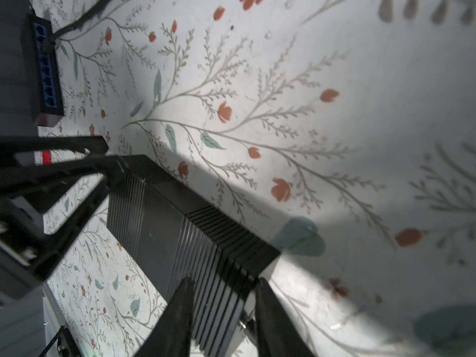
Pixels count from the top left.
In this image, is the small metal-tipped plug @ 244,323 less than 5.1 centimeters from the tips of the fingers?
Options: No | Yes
Yes
